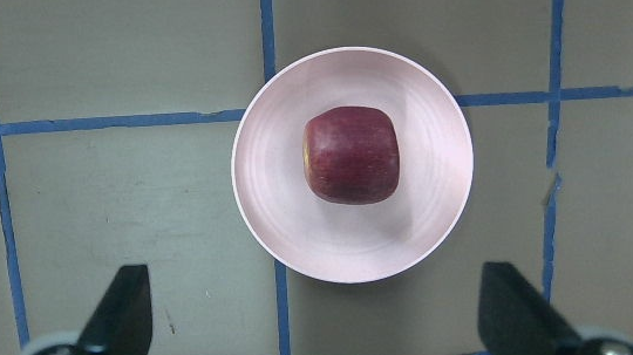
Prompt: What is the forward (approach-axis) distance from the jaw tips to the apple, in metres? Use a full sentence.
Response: In the pointing direction, the distance still to close between the jaws and the apple is 0.233 m.

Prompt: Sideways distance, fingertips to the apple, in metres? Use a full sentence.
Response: I need to move sideways to line up with the apple, and the move is 0.038 m to the right.

